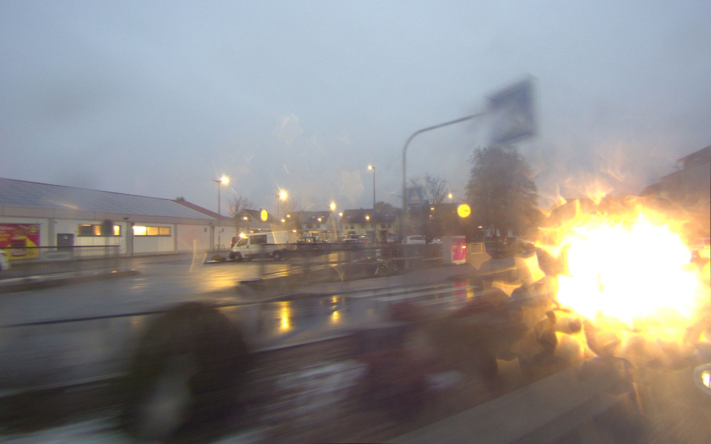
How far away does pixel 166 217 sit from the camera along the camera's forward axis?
39411 mm

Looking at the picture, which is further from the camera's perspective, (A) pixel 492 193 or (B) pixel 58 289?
(B) pixel 58 289

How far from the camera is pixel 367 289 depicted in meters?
10.1

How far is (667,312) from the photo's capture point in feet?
21.8

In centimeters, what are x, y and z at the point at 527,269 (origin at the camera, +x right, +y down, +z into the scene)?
(229, 59, 494)

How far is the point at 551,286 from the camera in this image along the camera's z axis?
937 centimetres

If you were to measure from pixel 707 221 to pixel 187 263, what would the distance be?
5413 centimetres

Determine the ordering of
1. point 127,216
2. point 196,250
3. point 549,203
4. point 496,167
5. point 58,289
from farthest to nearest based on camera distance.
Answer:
1. point 196,250
2. point 127,216
3. point 58,289
4. point 496,167
5. point 549,203

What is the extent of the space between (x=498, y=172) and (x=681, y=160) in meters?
51.0

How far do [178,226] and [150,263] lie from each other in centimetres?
525

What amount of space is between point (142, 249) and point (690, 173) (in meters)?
56.4

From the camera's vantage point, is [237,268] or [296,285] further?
[237,268]

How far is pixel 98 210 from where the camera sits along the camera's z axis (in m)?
31.9

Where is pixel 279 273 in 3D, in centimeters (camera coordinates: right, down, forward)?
(-244, 147, 1134)

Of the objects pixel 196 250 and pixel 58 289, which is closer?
pixel 58 289

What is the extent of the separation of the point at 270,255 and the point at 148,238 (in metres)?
32.1

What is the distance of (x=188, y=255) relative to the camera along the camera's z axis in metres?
42.8

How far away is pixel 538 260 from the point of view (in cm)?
493

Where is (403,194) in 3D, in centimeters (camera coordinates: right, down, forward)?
(191, -120, 1536)

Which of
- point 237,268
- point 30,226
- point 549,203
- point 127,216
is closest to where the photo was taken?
point 549,203

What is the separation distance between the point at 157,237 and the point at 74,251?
27.4 meters

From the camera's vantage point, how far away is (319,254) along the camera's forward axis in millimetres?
14970

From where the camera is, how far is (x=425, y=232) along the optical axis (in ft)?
106
